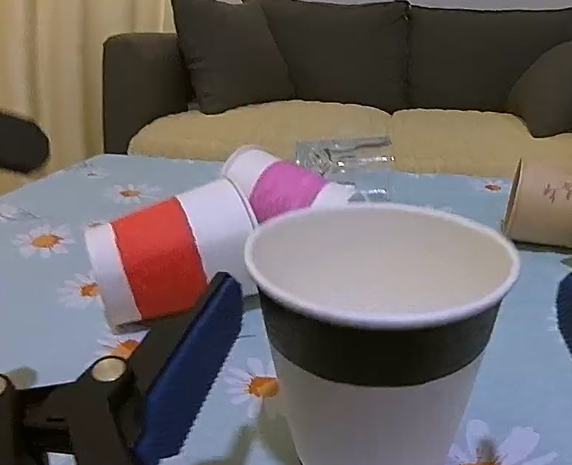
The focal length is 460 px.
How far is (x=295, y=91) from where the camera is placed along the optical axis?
1.289 meters

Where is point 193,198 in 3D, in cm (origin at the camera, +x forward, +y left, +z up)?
(24.6, 5.1, 1.7)

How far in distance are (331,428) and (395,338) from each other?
0.042m

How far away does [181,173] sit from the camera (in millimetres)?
538

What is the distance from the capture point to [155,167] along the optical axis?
1.839ft

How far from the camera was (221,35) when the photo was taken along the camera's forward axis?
1065 millimetres

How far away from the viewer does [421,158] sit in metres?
0.825

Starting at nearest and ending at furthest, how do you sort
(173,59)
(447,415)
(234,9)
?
(447,415) → (173,59) → (234,9)

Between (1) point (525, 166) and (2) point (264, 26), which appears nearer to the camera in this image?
(1) point (525, 166)

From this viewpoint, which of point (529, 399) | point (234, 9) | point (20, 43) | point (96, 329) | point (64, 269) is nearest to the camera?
point (529, 399)

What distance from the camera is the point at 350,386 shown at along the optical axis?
0.106 m

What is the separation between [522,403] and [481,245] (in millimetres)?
100

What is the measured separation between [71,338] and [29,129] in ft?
0.494

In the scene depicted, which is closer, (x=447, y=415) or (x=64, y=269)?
(x=447, y=415)

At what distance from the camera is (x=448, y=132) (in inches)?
36.39

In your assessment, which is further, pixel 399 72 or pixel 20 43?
pixel 399 72

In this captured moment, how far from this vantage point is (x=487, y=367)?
20.0 centimetres

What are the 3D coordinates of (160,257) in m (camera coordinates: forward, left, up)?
(0.227, 0.065, -0.014)

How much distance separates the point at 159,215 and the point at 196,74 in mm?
916

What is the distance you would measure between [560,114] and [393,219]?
0.948 metres

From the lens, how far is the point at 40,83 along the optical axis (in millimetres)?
965

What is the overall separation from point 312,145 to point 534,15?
1.130 metres

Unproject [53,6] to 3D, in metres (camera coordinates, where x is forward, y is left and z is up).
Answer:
(0.936, 0.624, 0.518)
